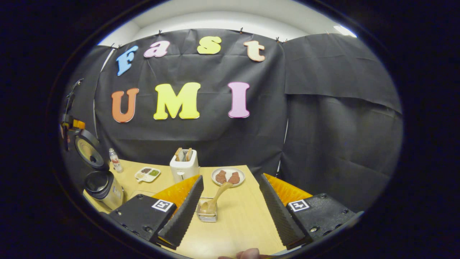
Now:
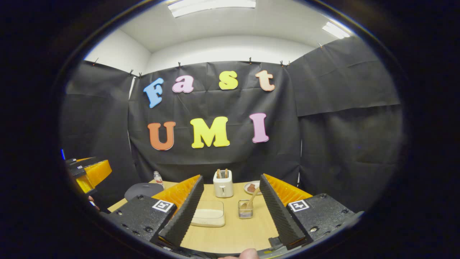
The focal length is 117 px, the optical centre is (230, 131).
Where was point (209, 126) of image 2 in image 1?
[176, 93]
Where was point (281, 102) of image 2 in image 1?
[270, 76]
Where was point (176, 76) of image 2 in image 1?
[152, 43]
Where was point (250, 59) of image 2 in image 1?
[241, 29]
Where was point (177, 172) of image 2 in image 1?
[137, 150]
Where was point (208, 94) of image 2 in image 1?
[182, 58]
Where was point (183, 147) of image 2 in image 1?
[144, 118]
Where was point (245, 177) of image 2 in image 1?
[215, 160]
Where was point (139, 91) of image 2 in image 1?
[113, 61]
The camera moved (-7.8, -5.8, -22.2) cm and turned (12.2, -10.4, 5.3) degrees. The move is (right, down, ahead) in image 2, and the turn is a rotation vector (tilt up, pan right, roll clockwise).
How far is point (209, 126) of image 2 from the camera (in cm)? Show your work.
Match in image 1: (176, 93)
Lens distortion: too large to triangulate
Depth by eye ≈ 115.8 cm
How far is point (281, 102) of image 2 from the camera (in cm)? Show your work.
Match in image 1: (270, 76)
Lens distortion: too large to triangulate
Depth by eye ≈ 119.3 cm
